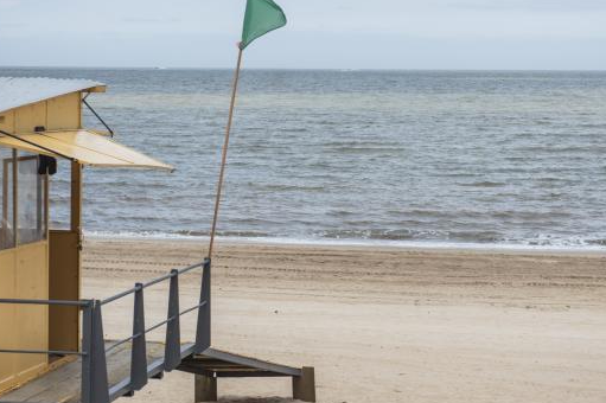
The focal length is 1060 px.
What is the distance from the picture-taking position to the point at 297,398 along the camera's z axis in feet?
38.2

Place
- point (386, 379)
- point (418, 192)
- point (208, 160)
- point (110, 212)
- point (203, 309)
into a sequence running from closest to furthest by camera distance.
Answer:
point (203, 309) → point (386, 379) → point (110, 212) → point (418, 192) → point (208, 160)

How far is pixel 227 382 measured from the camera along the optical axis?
12.6 meters

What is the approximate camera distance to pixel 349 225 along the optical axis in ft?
92.1

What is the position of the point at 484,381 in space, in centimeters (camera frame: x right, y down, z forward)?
(213, 211, 1242)

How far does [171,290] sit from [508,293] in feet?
34.4

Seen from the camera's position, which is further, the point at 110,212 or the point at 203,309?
the point at 110,212

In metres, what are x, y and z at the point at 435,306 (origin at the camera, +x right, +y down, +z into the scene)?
(2.14, 1.69, 17.08)

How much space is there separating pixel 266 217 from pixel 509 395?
1825cm

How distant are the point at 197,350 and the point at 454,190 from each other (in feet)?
89.7

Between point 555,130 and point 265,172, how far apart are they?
30221 mm

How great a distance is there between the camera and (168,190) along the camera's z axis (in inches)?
1413

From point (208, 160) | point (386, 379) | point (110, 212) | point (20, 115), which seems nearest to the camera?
point (20, 115)

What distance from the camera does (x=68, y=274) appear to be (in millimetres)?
9654

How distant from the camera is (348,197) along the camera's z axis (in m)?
34.2

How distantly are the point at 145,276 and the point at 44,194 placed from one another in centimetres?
1005

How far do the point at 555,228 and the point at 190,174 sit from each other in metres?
17.7

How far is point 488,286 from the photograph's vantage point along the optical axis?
19.1m

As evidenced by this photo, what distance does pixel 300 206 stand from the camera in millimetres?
32150

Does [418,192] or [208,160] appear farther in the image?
[208,160]

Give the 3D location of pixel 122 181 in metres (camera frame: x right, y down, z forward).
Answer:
(-6.15, -0.67, 36.43)

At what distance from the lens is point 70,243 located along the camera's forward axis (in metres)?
9.63

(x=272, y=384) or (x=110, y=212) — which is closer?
(x=272, y=384)
